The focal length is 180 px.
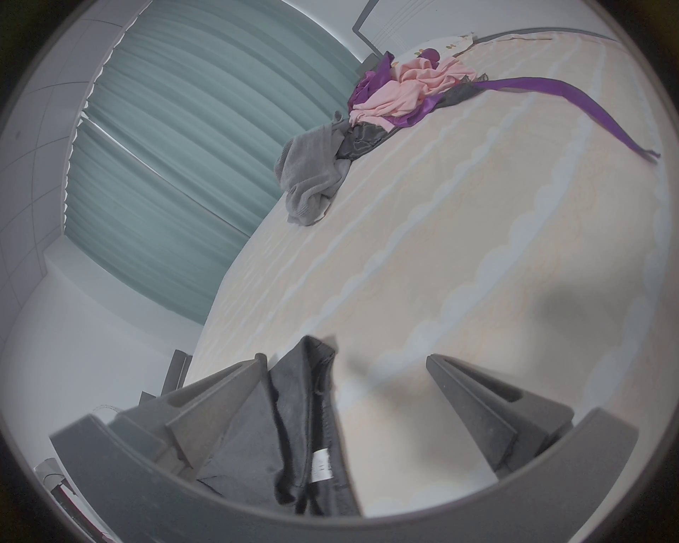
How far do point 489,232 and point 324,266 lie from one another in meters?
0.162

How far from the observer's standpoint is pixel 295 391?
0.405 feet

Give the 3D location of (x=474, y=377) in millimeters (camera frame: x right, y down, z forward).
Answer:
(56, 44, 59)

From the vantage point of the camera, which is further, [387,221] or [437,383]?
[387,221]

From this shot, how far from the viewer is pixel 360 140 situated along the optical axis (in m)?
0.331

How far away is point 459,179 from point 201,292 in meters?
2.429

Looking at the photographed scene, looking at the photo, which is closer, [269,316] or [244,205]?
[269,316]

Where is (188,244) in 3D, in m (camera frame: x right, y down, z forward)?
(-1.470, -0.267, 1.466)

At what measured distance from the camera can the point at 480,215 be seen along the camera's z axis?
9.9 cm

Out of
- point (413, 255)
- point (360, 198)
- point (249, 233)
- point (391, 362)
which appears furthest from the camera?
point (249, 233)

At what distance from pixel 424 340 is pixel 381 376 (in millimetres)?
33

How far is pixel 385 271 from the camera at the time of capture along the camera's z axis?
0.139 meters

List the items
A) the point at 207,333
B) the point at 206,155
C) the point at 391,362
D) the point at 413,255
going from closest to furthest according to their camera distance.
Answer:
the point at 391,362, the point at 413,255, the point at 207,333, the point at 206,155

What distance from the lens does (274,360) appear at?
0.611ft

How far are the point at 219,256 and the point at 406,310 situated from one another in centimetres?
195.1

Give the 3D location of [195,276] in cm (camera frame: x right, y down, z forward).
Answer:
(-156.0, 4.8, 168.4)

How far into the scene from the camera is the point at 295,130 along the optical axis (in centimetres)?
115.1

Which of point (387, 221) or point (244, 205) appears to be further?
point (244, 205)

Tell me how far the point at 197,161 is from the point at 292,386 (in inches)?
68.49

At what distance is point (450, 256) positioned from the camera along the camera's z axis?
4.09 inches

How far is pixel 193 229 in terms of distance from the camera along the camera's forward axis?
1.402m

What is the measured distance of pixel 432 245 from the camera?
0.388 ft
